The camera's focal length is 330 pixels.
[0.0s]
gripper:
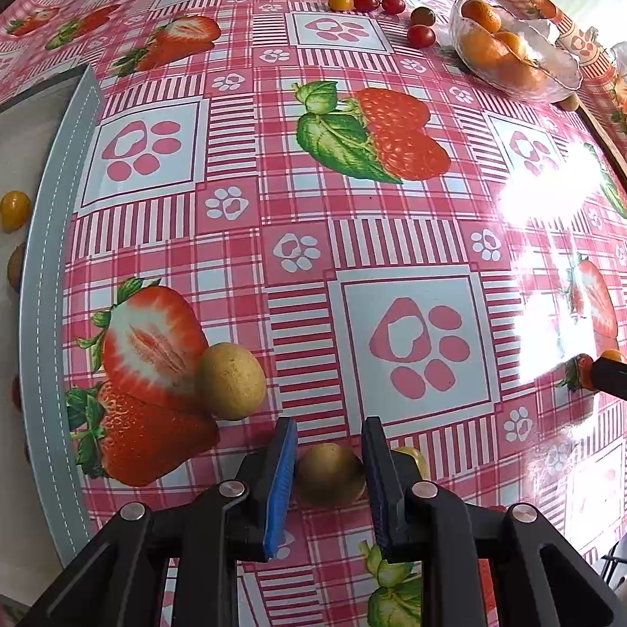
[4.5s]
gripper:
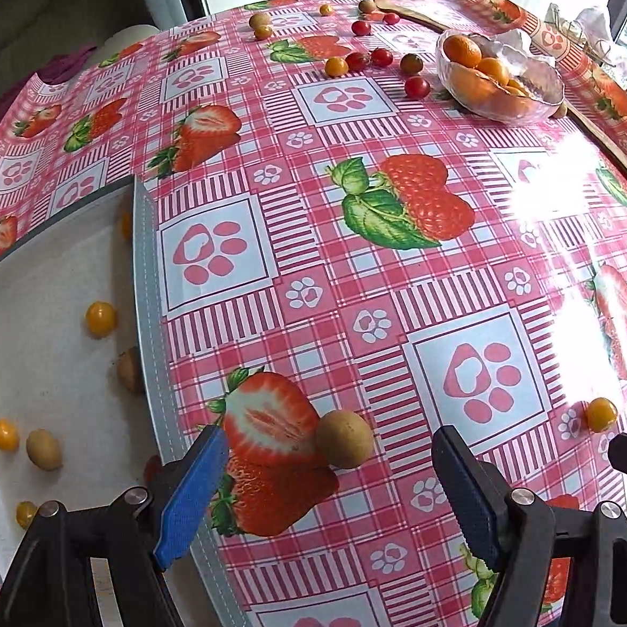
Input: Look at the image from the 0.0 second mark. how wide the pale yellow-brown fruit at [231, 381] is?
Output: 2.3 cm
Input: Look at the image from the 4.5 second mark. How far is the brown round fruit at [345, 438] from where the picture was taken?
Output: 13.5 cm
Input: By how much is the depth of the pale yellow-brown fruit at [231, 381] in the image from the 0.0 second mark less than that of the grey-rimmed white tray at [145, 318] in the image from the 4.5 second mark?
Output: 4.5 cm
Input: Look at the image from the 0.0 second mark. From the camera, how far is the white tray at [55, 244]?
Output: 10.5 cm
